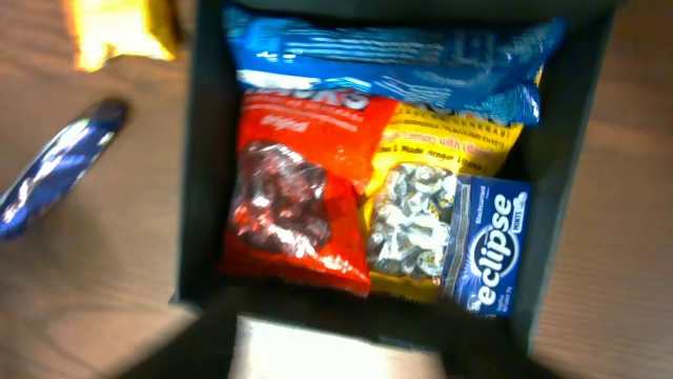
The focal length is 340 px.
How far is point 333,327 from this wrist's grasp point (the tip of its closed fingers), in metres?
0.102

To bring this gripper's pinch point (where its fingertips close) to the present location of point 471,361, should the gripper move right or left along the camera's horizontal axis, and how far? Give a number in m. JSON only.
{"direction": "right", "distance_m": 0.033}

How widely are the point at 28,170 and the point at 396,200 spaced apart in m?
0.267

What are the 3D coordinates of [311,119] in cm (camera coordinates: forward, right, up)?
(20.5, -1.3, 4.1)

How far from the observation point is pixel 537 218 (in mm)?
181

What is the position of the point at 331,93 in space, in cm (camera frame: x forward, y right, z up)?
(21.2, -0.1, 5.9)

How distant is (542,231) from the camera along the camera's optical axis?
175mm

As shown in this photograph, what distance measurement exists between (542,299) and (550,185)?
0.058m

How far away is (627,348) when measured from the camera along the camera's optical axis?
0.808ft

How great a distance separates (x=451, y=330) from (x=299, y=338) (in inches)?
8.06

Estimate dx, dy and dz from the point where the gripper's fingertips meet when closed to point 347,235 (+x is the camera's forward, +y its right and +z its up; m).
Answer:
(0.118, 0.009, 0.006)

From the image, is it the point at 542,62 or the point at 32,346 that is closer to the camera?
the point at 542,62

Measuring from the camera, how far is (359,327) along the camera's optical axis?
0.625 ft

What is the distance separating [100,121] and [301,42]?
0.529 feet

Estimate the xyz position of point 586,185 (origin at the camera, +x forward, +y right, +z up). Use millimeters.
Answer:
(232, 174, 1)

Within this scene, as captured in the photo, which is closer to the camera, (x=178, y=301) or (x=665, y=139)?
(x=178, y=301)

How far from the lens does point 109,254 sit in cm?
28.3

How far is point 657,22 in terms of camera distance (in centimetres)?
21.3

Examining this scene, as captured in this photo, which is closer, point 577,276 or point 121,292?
point 577,276

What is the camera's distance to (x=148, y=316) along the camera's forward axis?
0.943 feet

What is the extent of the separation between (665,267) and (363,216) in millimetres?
213

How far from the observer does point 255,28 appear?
194mm

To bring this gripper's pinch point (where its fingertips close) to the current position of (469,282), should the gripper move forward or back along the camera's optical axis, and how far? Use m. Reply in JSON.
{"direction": "forward", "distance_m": 0.091}

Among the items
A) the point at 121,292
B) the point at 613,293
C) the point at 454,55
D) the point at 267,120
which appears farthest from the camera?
the point at 121,292

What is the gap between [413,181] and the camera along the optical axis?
0.211 m

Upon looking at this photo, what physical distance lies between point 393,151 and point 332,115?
0.043m

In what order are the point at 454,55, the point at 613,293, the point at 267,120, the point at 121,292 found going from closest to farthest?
the point at 454,55 < the point at 267,120 < the point at 613,293 < the point at 121,292
